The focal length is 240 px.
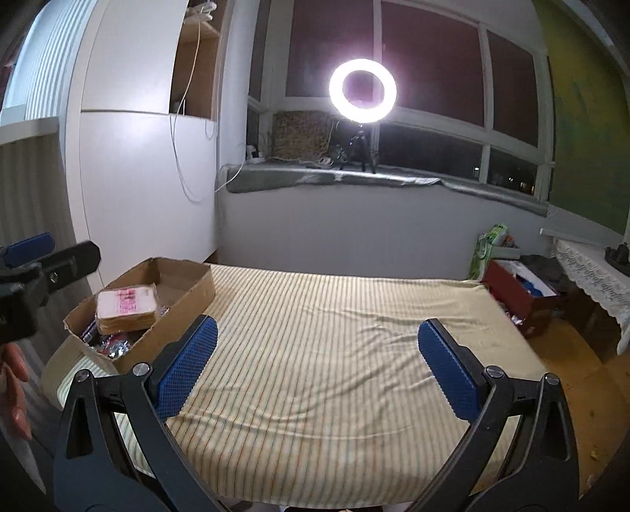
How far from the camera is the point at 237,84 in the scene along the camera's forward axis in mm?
846

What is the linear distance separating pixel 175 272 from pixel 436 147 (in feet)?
5.424

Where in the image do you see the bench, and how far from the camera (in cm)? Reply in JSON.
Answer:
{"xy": [315, 334], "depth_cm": 34.9}

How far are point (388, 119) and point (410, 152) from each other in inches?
10.57

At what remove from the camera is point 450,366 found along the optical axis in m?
0.075

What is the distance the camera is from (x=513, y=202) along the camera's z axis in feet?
2.595

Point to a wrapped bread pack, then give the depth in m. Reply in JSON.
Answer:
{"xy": [125, 307], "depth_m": 0.262}

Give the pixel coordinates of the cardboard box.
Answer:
(185,294)

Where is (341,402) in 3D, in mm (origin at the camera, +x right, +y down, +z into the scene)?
(29, 173, 236)

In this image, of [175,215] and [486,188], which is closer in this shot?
[175,215]

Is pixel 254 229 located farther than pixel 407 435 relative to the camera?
Yes

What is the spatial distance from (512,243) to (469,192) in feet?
1.020

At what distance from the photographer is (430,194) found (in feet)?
2.697

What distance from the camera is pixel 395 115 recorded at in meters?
1.356

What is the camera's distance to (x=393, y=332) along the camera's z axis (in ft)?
1.155

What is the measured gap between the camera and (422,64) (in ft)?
3.922

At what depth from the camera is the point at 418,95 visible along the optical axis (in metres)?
1.297

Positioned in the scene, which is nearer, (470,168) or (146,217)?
(146,217)

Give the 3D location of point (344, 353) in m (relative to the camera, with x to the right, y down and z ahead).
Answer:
(0.039, 0.143, 0.311)

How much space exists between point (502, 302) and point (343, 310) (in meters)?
0.686
